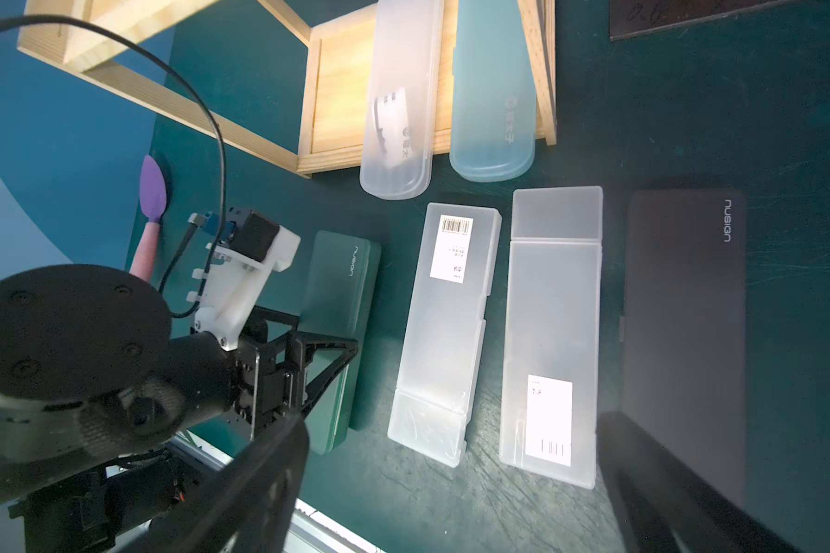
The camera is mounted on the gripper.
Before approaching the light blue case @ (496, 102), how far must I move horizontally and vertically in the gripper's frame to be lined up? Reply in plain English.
It's 43 millimetres right and 84 millimetres up.

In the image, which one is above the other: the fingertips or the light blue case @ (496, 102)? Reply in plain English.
The light blue case @ (496, 102) appears above the fingertips in the image.

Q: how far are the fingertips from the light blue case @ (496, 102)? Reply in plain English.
approx 259 millimetres

